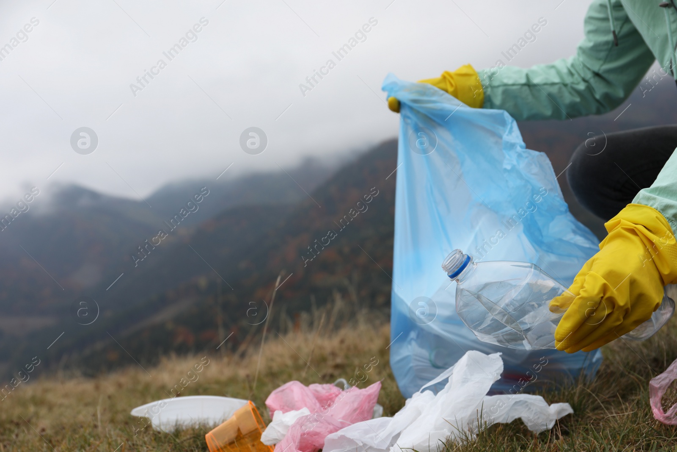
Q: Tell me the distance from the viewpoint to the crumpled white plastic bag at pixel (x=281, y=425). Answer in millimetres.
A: The depth is 806 millimetres.
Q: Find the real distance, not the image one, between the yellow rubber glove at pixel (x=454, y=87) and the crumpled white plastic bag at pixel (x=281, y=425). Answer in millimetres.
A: I get 632 millimetres.
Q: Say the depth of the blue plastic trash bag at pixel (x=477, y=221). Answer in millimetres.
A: Looks like 918 millimetres.
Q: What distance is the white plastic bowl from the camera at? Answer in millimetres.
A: It's 990 millimetres away.
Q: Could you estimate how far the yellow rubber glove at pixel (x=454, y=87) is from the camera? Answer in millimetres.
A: Around 1020 millimetres.
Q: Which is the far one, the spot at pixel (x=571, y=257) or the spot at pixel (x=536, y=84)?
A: the spot at pixel (x=536, y=84)
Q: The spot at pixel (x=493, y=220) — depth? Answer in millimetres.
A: It's about 900 millimetres away.
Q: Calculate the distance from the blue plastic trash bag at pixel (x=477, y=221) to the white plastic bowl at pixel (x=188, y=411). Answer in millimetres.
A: Just about 581 millimetres.
